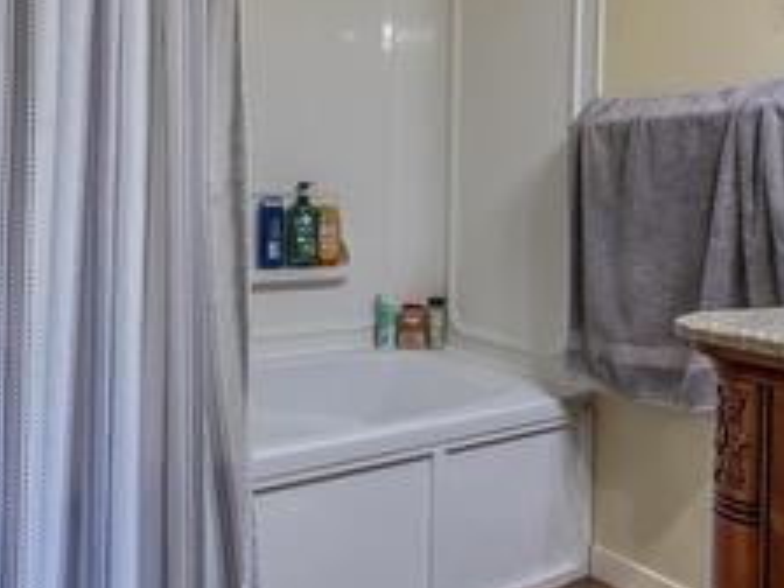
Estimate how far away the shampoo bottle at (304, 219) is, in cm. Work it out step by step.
Edges: (302, 180), (302, 268)
Real size ≈ 27.9 cm
Apparent size = 268 − 180 = 88 px
Focal length ≈ 780 px
Depth = focal length × real size / apparent size = 780 × 27.9 / 88 = 247.3 cm
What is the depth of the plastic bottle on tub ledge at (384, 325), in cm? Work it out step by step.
Edges: (386, 296), (383, 348)
Real size ≈ 18.3 cm
Apparent size = √((386 − 383)² + (348 − 296)²) = 52 px
Depth = focal length × real size / apparent size = 780 × 18.3 / 52 = 274.5 cm
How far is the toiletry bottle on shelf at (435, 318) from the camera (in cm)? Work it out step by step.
Edges: (436, 294), (439, 348)
Real size ≈ 18.9 cm
Apparent size = √((439 − 436)² + (348 − 294)²) = 54 px
Depth = focal length × real size / apparent size = 780 × 18.9 / 54 = 273.0 cm
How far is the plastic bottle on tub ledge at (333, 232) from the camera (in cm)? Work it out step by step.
Edges: (326, 198), (333, 267)
Real size ≈ 22.7 cm
Apparent size = √((333 − 326)² + (267 − 198)²) = 69 px
Depth = focal length × real size / apparent size = 780 × 22.7 / 69 = 256.6 cm
